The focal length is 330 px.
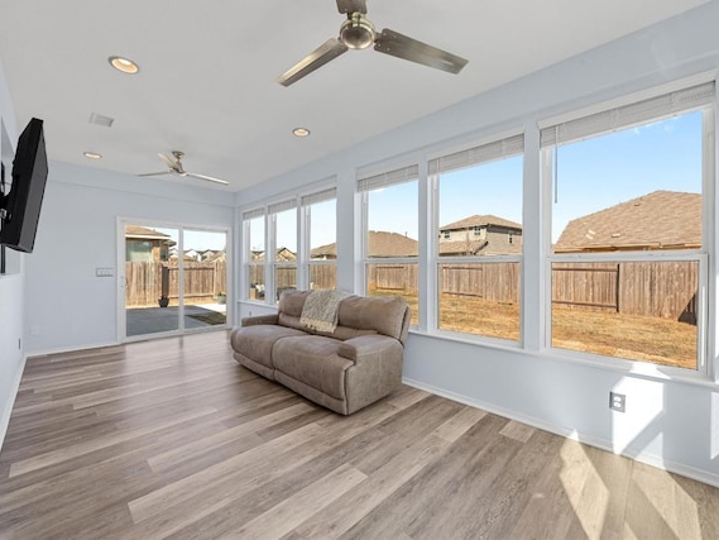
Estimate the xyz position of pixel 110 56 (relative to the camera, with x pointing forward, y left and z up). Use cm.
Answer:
(227, 178, 153)

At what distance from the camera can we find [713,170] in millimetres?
2014

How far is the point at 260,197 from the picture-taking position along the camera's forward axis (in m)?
5.77

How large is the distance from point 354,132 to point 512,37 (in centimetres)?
183

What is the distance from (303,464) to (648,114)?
3196mm

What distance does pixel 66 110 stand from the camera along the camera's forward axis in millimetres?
3048

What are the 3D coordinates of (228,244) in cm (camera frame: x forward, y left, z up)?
(651, 266, 51)

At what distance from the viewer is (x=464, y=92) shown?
9.48 ft

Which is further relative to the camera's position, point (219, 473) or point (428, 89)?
point (428, 89)

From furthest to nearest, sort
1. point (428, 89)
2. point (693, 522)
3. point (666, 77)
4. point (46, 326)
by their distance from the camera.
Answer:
point (46, 326), point (428, 89), point (666, 77), point (693, 522)

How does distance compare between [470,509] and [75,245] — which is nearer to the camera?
[470,509]

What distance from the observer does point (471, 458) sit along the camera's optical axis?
7.07ft

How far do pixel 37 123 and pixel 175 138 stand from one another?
6.90ft

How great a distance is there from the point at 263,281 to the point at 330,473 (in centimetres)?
450

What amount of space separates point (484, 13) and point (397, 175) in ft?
5.88

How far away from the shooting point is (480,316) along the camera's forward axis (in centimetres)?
311

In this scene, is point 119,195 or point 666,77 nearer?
point 666,77

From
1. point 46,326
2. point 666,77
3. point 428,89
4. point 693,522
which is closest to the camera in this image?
point 693,522

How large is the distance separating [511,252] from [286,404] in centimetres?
242

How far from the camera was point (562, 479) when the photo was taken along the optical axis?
195cm

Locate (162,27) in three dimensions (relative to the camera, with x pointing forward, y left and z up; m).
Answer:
(2.02, 1.25, 1.53)

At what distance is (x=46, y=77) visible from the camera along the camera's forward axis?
2.52 metres

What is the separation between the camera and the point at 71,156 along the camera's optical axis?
432cm
